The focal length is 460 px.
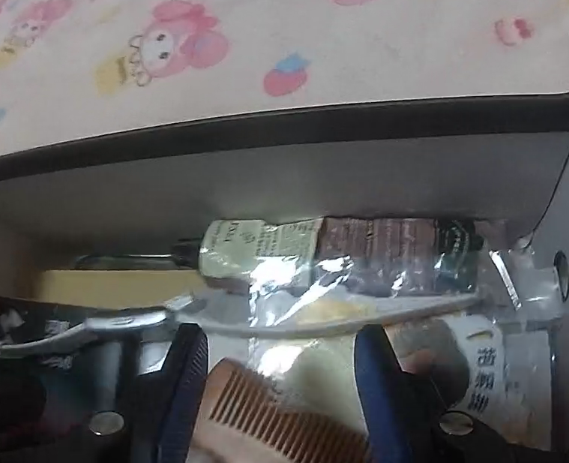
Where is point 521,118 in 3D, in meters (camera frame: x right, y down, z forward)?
(0.071, -0.033, 0.123)

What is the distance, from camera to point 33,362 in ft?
0.676

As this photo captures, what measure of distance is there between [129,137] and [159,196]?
3.7 centimetres

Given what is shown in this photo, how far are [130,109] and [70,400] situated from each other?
0.618ft

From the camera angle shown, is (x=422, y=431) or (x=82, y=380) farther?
(x=82, y=380)

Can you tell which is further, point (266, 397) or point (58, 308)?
point (58, 308)

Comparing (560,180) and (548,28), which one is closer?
(560,180)

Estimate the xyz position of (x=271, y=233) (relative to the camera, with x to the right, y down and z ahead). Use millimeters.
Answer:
(-5, 1, 194)

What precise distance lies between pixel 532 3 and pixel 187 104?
0.226 meters

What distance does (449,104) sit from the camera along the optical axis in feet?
0.410

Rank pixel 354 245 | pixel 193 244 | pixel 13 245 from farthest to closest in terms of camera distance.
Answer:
1. pixel 13 245
2. pixel 193 244
3. pixel 354 245

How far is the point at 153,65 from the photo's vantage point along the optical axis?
298mm

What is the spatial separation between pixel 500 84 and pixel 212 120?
0.536 feet

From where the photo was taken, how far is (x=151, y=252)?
23.5 cm

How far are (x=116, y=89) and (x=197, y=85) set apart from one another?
6.6cm

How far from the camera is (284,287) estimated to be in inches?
7.11

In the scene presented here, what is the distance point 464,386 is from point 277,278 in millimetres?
83

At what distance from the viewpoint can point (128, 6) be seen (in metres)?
0.334

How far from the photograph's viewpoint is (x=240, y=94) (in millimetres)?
270

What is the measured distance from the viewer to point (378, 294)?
168 mm

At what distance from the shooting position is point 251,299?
184mm

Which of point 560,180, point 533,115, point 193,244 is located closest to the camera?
point 533,115

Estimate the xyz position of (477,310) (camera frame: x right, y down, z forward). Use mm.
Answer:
(70, 29, 156)
